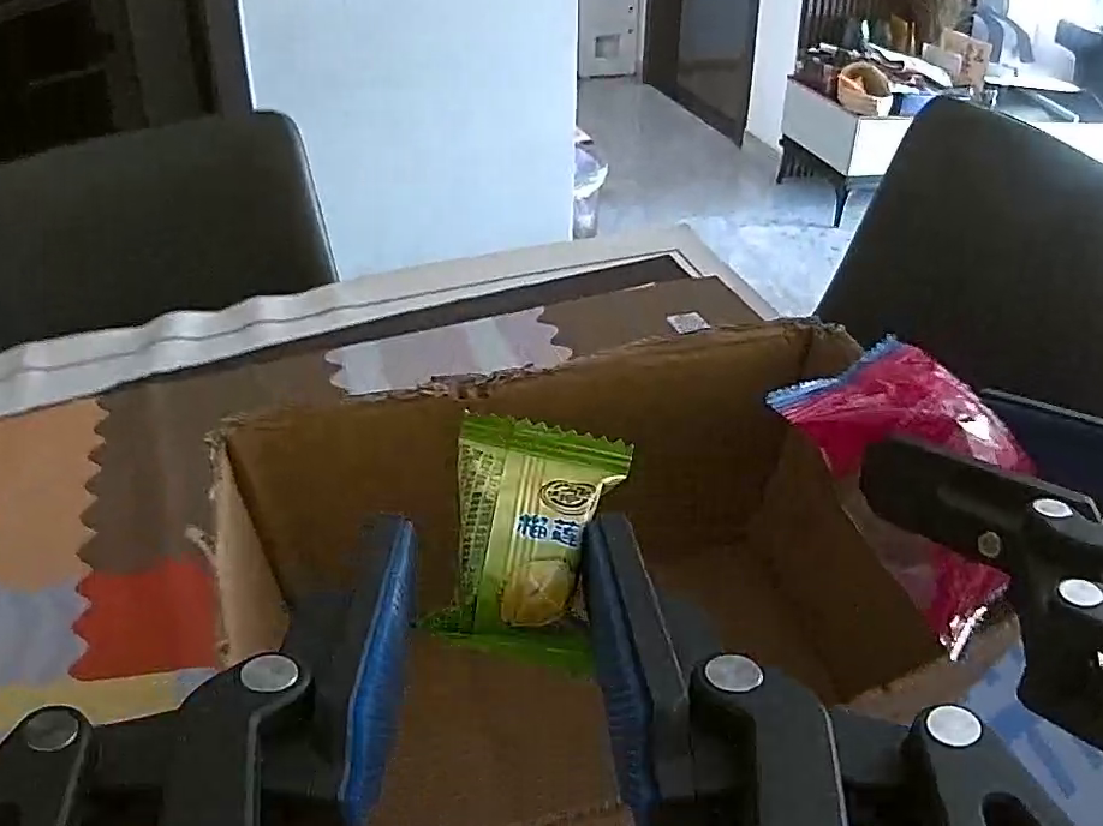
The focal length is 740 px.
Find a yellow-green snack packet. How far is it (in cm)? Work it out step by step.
Position in the image: (531, 484)
Opposite edges: (516, 636), (548, 427)
Apparent span = sqrt((548 - 516)^2 + (636 - 427)^2) = 211 px
Physical span: about 3.7 cm
Distance from the camera = focal length * physical span / apparent span = 740 * 3.7 / 211 = 13.0 cm
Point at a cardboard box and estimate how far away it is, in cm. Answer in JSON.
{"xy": [839, 620], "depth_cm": 28.1}
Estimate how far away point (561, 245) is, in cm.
62.5
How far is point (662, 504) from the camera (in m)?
0.311
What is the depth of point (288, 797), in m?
0.063
